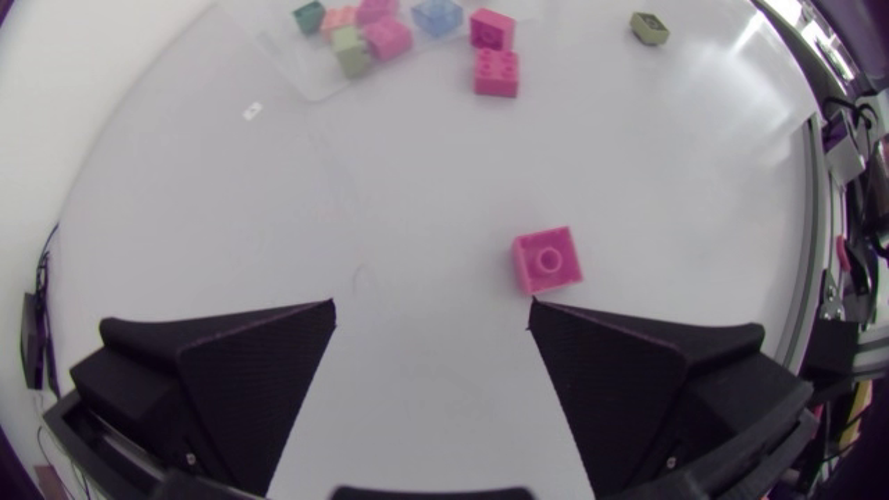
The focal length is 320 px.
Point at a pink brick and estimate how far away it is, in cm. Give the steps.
Pixel: (545, 256)
Endpoints: (538, 232), (552, 288)
Size in the image = √((552 − 538)² + (288 − 232)²) = 58 px
True size ≈ 3.1 cm
Distance from the camera = focal length × true size ÷ size in the image = 320 × 3.1 ÷ 58 = 17.1 cm
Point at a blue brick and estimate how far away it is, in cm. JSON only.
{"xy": [436, 14], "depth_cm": 22.2}
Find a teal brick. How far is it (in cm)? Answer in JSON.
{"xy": [307, 18], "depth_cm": 24.4}
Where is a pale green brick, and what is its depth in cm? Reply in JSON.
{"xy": [347, 40], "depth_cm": 20.8}
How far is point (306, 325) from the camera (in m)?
0.084
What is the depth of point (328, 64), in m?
0.211
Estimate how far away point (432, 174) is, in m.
0.201
